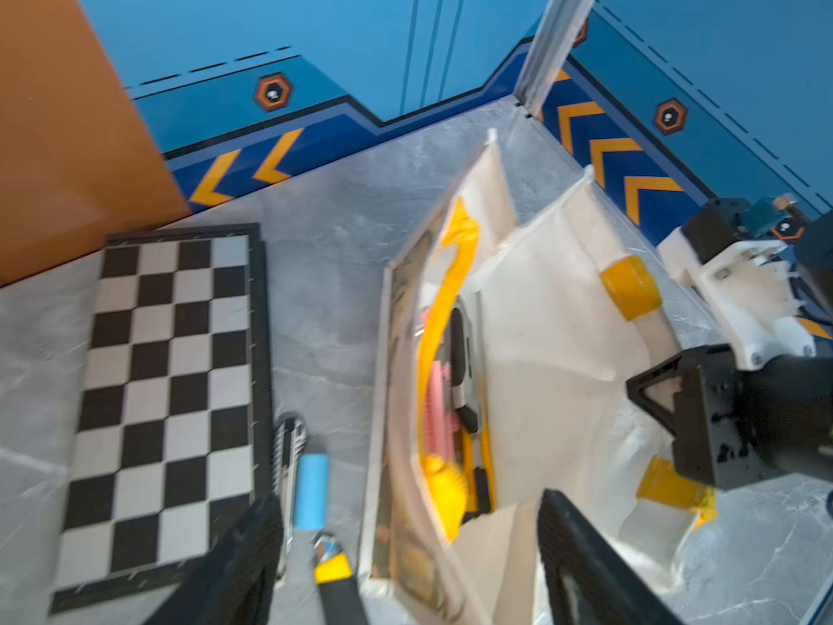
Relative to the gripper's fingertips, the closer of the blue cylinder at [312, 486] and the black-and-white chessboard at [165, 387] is the blue cylinder.
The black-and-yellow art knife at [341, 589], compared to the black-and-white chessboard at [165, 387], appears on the right side in the image.
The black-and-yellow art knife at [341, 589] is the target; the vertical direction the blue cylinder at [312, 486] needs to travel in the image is down.
